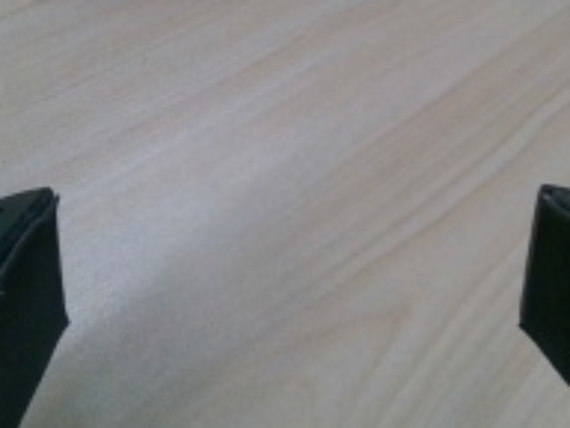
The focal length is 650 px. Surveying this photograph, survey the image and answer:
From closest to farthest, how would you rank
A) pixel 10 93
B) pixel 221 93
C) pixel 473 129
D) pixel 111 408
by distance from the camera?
pixel 111 408, pixel 10 93, pixel 221 93, pixel 473 129

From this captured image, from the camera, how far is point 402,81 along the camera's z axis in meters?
0.19

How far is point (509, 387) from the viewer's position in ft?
0.52

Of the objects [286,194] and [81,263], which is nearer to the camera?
[81,263]

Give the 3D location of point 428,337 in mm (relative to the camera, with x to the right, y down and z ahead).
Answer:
(34, 29, 158)

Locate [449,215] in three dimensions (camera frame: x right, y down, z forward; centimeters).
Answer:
(4.4, 0.0, 17.7)

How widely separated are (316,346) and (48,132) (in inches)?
3.15

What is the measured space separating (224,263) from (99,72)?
0.06m

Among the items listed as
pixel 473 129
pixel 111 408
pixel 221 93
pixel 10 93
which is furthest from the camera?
pixel 473 129

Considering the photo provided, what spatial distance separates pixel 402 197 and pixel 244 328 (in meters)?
0.06

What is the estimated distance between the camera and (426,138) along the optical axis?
0.19 m

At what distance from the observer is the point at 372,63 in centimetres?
19.3

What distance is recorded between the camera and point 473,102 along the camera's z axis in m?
0.20

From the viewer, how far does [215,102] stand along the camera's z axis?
16.9cm

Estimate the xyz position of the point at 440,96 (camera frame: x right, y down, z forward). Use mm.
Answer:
(46, -35, 196)

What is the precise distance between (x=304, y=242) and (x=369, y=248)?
0.02m

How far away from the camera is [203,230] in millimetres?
151

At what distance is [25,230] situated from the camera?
8.2cm

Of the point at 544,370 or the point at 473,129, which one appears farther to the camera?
the point at 473,129

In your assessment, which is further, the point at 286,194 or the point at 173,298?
the point at 286,194

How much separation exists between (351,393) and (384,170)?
0.06 meters

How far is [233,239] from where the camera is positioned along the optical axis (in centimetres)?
15.3

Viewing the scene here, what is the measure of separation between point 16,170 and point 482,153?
128 mm
